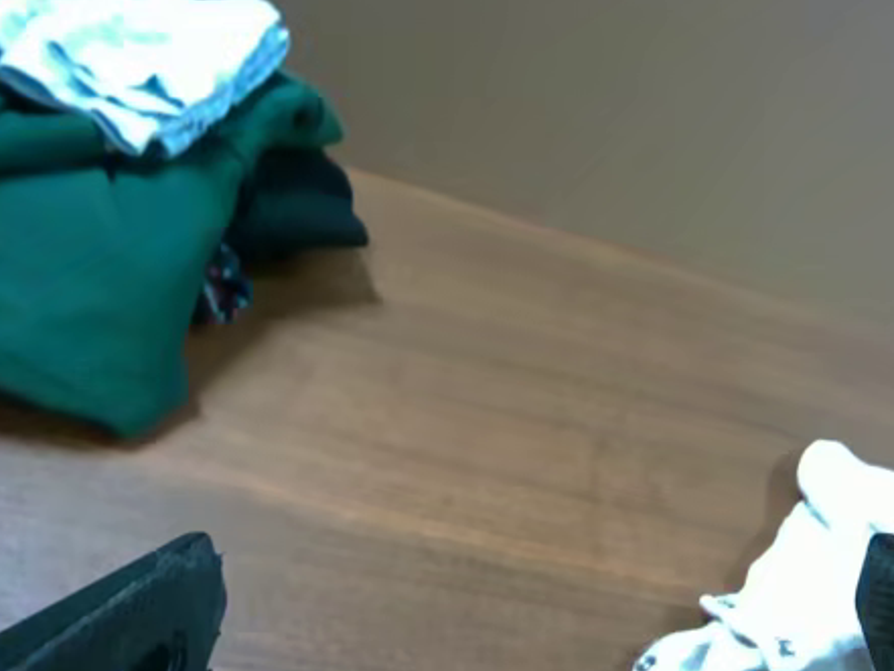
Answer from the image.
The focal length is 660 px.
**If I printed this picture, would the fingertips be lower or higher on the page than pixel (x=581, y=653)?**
In the picture, the fingertips appear higher than pixel (x=581, y=653).

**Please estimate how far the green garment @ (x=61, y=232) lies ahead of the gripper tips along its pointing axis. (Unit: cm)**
Looks like 20.0 cm.

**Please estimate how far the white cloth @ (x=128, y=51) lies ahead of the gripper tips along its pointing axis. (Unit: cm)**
Looks like 27.0 cm.

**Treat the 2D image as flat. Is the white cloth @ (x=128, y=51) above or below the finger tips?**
In the 2D image, the white cloth @ (x=128, y=51) is above the finger tips.

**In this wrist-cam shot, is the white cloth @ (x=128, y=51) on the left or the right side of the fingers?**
Left, I think.

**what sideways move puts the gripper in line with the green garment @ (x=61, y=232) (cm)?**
20.9 cm left or so.

